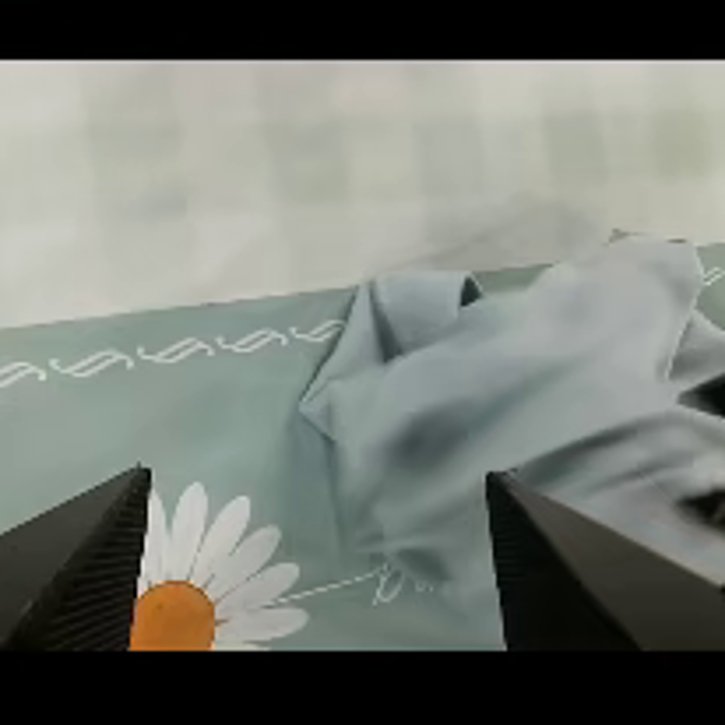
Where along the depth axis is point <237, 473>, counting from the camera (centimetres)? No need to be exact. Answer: 36 centimetres
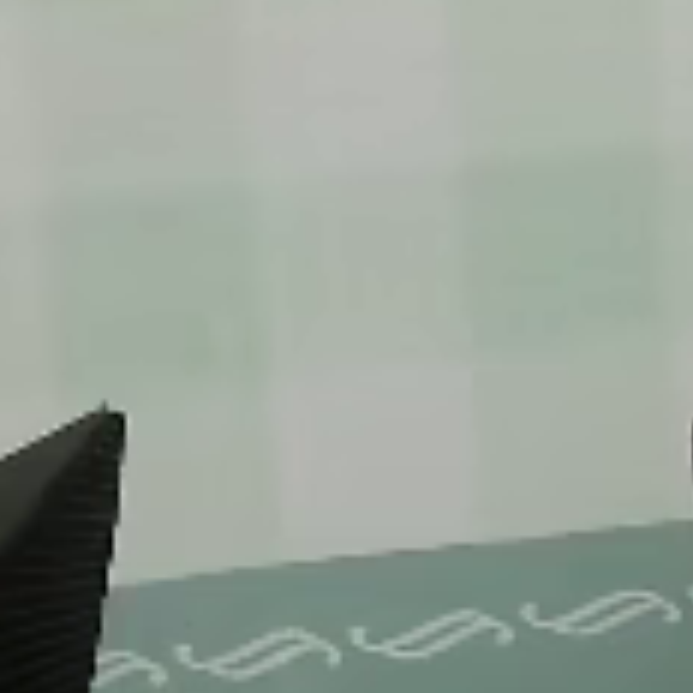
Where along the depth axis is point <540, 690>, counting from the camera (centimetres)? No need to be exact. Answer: 30 centimetres
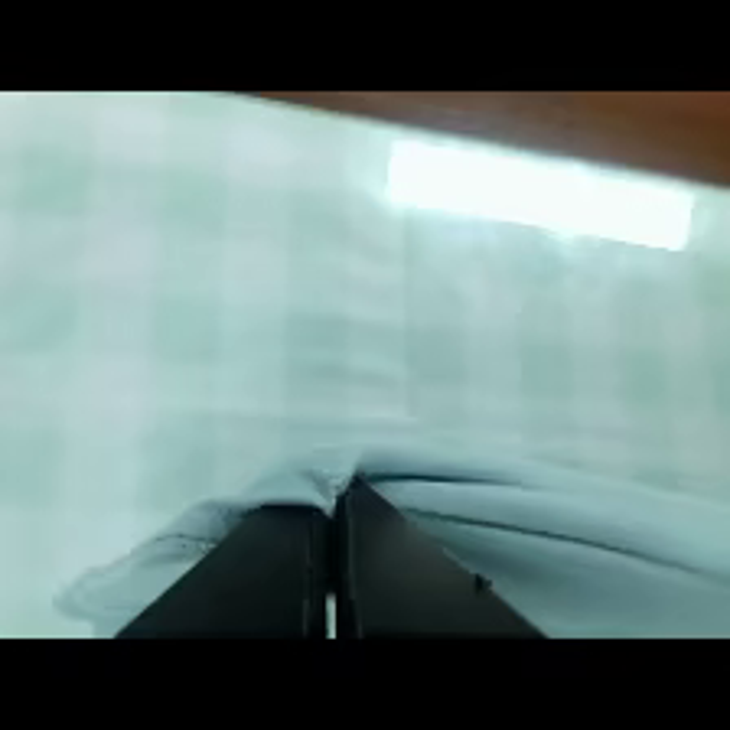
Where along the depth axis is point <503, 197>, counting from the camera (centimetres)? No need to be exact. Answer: 53 centimetres
